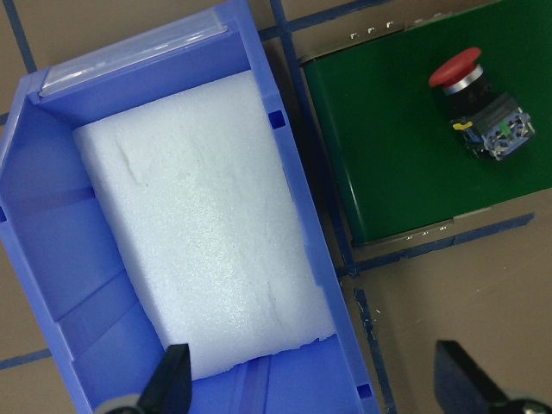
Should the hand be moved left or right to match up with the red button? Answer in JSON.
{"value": "right"}
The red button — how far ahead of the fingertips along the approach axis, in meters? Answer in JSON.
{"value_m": 0.132}
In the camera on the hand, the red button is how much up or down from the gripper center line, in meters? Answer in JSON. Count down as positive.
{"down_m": -0.144}
